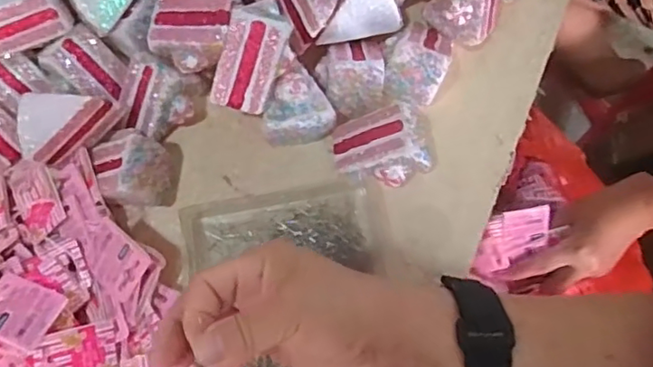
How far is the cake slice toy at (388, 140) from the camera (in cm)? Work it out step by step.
Edge pixels: (331, 146), (430, 146)
Physical size ≈ 9.2 cm
Apparent size = 430 - 331 = 99 px
Focal length ≈ 580 px
Depth = focal length · physical size / apparent size = 580 · 9.2 / 99 = 53.9 cm
